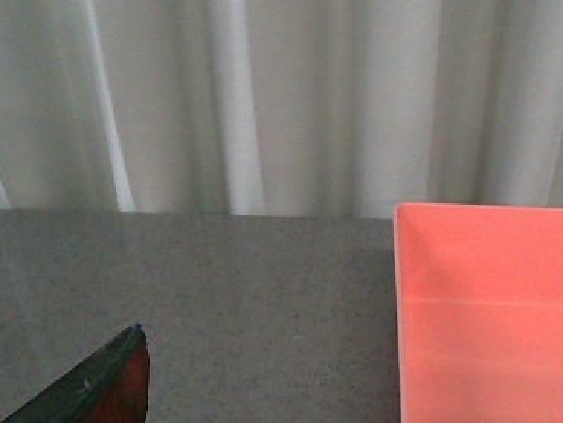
**How much further away from here is the spot at pixel (423, 139) than the spot at pixel (263, 408) (millimeters)? Leave out the unit.**
195

**Is the gap between the camera and the spot at pixel (52, 272) smaller than 300 millimeters? Answer yes or no.**
no

**Now find how far the spot at pixel (263, 408) is from the spot at pixel (423, 139). [millimeters] Leave out the unit.**
354

